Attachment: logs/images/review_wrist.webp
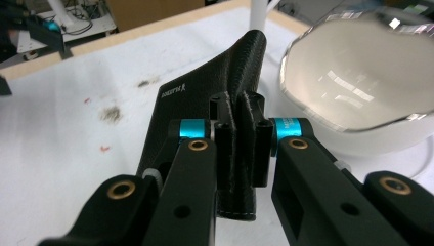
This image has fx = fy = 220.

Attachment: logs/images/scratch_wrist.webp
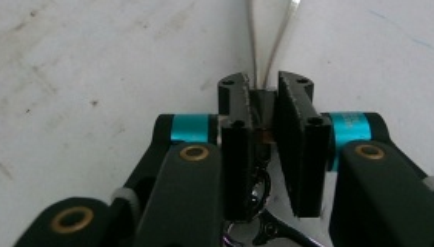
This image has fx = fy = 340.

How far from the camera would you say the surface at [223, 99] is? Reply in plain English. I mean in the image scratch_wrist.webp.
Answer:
Somewhere near 9.7 cm.
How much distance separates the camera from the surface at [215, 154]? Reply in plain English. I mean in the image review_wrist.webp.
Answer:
7.0 cm.
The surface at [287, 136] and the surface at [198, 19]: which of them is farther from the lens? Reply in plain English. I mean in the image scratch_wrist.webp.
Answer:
It's the surface at [198, 19].
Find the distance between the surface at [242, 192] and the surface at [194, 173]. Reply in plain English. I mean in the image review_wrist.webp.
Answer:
I'd say 4.4 cm.
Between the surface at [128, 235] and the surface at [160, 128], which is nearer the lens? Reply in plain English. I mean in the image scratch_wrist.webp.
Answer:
It's the surface at [128, 235].
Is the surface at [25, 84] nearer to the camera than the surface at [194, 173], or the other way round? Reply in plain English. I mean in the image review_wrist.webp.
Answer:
The surface at [194, 173], I think.
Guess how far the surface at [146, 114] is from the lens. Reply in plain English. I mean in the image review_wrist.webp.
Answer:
The depth is 28.4 cm.
